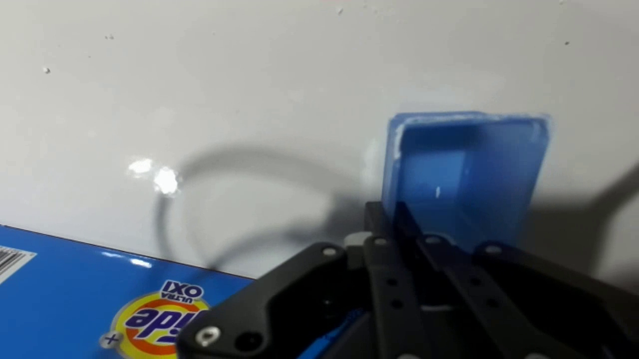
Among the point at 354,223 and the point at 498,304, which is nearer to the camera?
the point at 498,304

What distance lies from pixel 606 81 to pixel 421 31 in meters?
0.093

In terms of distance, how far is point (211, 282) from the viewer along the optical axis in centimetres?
21.0

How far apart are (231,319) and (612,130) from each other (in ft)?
0.659

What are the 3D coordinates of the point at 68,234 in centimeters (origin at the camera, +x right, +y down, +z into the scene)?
(-14.6, 3.0, 21.2)

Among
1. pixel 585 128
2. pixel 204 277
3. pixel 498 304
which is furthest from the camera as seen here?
pixel 204 277

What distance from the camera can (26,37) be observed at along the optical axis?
0.166 meters

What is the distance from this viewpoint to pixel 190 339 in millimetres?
83

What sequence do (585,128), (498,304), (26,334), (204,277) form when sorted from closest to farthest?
(498,304) < (26,334) < (585,128) < (204,277)

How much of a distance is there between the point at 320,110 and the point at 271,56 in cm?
3.3

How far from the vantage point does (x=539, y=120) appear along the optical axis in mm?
168

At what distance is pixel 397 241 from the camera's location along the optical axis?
0.142 meters

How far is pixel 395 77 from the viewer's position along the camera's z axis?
17.0 centimetres

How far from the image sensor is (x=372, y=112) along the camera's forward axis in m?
0.177

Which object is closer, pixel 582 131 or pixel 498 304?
pixel 498 304

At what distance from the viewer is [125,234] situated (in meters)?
0.211

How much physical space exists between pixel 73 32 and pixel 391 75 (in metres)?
0.145

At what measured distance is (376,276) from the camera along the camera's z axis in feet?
0.329

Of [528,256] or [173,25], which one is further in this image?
[173,25]

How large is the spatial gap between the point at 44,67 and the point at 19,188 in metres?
0.074

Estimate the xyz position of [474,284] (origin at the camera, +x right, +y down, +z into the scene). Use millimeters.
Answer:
(40, 27, 96)

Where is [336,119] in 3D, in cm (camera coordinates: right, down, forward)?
(0.7, -3.0, 17.8)

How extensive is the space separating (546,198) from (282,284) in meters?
0.164
